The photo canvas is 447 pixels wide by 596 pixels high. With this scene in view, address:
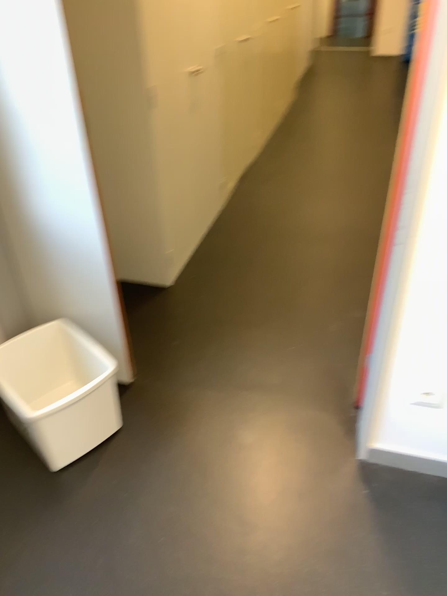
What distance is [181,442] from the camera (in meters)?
1.80

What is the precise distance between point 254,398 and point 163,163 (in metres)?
1.20

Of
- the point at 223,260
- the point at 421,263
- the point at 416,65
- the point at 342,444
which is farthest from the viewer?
the point at 223,260

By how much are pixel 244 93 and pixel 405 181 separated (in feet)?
9.55

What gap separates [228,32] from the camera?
315 cm

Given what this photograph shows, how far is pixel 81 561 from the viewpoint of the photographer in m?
1.46

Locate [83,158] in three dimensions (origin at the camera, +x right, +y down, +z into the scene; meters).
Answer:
(-0.43, -0.42, 1.54)

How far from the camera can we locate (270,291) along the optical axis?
101 inches

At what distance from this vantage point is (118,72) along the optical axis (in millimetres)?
2047

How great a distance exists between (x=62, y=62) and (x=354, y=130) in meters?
3.89

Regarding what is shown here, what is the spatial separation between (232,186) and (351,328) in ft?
5.83

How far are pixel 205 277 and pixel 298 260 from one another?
546 millimetres

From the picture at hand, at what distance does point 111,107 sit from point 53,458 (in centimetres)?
145

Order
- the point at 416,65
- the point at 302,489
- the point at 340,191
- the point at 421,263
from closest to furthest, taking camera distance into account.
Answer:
the point at 416,65
the point at 421,263
the point at 302,489
the point at 340,191

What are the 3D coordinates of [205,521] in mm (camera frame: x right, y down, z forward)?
(-55, 721, 1552)

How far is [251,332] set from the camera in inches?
90.7

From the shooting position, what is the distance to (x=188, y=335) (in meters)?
2.31

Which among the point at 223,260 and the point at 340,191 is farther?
the point at 340,191

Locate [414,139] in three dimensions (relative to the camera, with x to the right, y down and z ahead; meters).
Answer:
(0.42, -0.34, 1.09)

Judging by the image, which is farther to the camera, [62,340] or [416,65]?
[62,340]

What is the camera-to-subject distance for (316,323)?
7.70 ft

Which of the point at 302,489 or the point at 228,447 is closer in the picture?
the point at 302,489

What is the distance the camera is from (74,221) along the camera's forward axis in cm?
164
